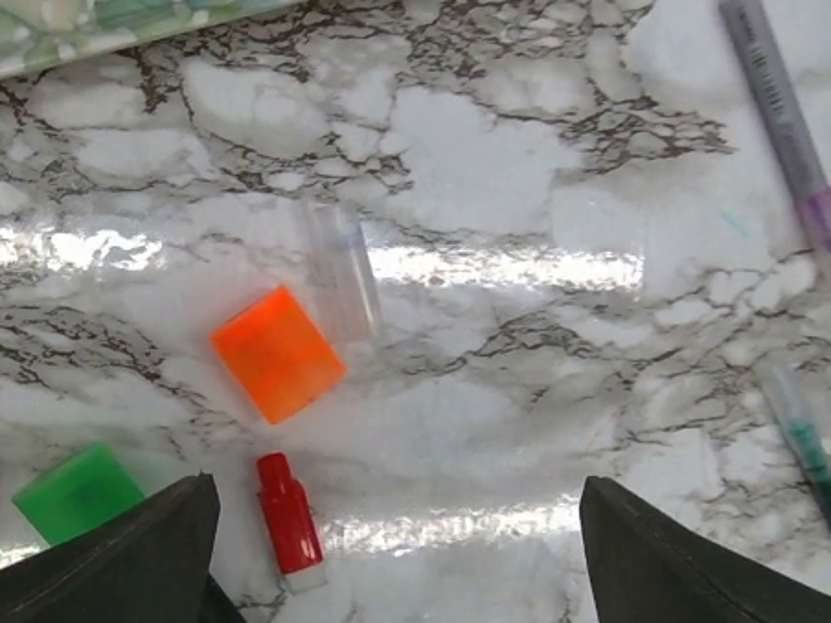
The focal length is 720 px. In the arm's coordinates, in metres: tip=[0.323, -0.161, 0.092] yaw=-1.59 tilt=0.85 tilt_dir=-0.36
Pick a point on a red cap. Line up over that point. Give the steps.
Red cap: pixel (284, 497)
Spot straight below the gripper: (320, 446)
Gap right in the image ≈ -0.013 m
Gap up in the image ≈ -0.013 m
Image right, in the arm's axes = (cos(yaw), sin(yaw)) = (cos(-1.59), sin(-1.59)) = (-0.019, -1.000)
Image up, in the arm's axes = (-sin(yaw), cos(yaw)) = (1.000, -0.019)
Move = gap right · image right + gap up · image up = -0.013 · (-0.019, -1.000) + (-0.013) · (1.000, -0.019) = (-0.013, 0.013) m
Target = tip + move = (0.323, -0.161) + (-0.013, 0.013) = (0.310, -0.148) m
Distance to move = √((-0.013)² + 0.013²) = 0.018 m
Already lined up (within 0.02 m)? 0.018 < 0.02, so yes
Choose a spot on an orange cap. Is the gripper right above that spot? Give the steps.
Orange cap: pixel (271, 348)
Spot straight below the gripper: (320, 446)
Gap right in the image ≈ -0.016 m
Gap up in the image ≈ 0.030 m
Image right, in the arm's axes = (cos(yaw), sin(yaw)) = (cos(-1.59), sin(-1.59)) = (-0.019, -1.000)
Image up, in the arm's axes = (-sin(yaw), cos(yaw)) = (1.000, -0.019)
Move = gap right · image right + gap up · image up = -0.016 · (-0.019, -1.000) + 0.030 · (1.000, -0.019) = (0.030, 0.015) m
Target = tip + move = (0.323, -0.161) + (0.030, 0.015) = (0.353, -0.146) m
Distance to move = √(0.030² + 0.015²) = 0.034 m
Lined up (within 0.02 m)? 0.034 ≥ 0.02, so no
